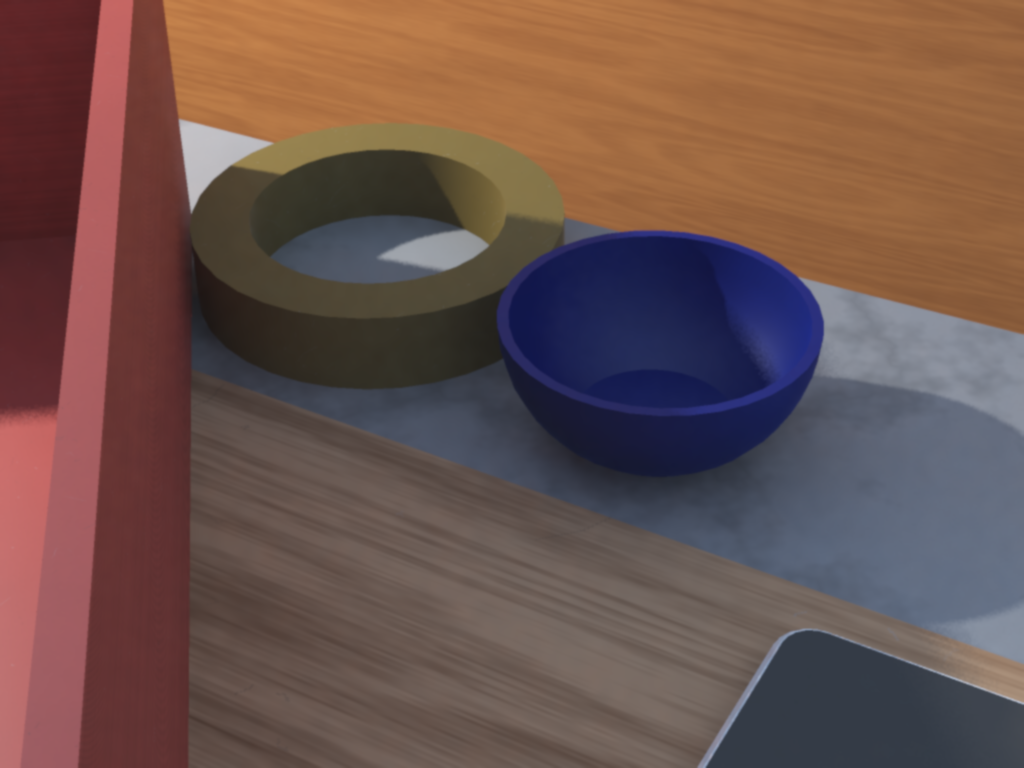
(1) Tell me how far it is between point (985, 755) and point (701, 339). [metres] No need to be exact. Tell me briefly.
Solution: roughly 0.16 m
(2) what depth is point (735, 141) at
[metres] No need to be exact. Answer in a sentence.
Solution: The depth is 0.77 m.
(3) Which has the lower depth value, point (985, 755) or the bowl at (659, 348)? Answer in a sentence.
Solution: I'd say point (985, 755).
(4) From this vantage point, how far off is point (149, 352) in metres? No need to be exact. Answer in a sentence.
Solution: The depth is 0.38 m.
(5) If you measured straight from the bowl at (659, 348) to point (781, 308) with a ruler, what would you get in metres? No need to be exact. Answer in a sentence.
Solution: My estimate is 0.04 m.
